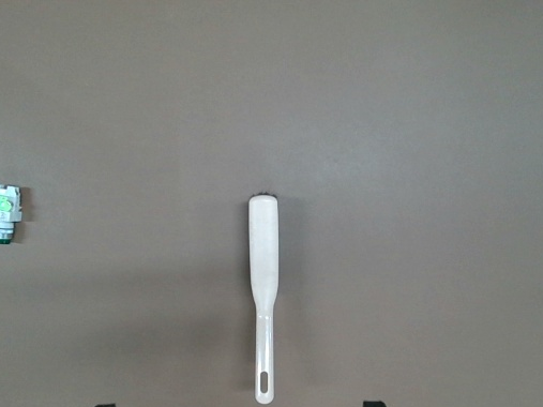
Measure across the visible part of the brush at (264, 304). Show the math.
Physical size: about 29.1 cm
Endpoints: (264, 195), (264, 404)
Size in the image = 404 - 195 = 209 px
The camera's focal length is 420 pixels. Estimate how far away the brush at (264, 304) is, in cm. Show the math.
Depth = focal length * physical size / size in the image = 420 * 29.1 / 209 = 58.5 cm
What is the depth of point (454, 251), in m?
0.604
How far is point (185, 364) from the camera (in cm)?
63.0
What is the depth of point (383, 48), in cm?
56.9
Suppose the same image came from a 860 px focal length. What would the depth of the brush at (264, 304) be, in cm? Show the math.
Depth = focal length * physical size / size in the image = 860 * 29.1 / 209 = 119.7 cm
